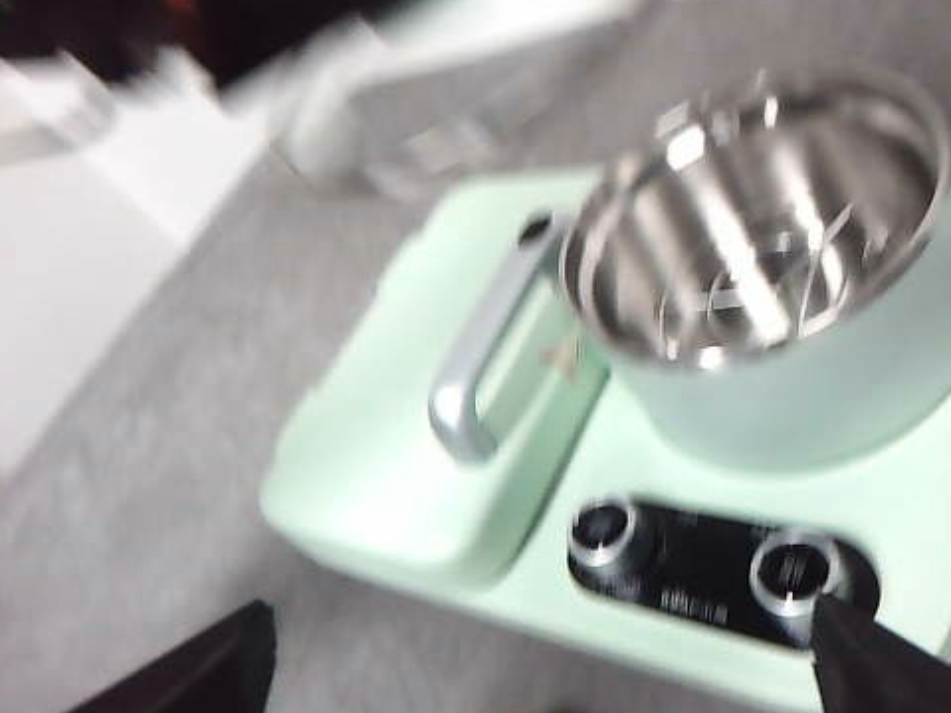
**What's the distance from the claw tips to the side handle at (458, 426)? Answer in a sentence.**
Distance from the claw tips to the side handle at (458, 426) is estimated at 282 mm.

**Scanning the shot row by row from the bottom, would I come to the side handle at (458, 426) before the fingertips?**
No.

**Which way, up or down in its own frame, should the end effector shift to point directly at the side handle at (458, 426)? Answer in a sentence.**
For pointing at the side handle at (458, 426), the required vertical shift in the end effector's frame is down.

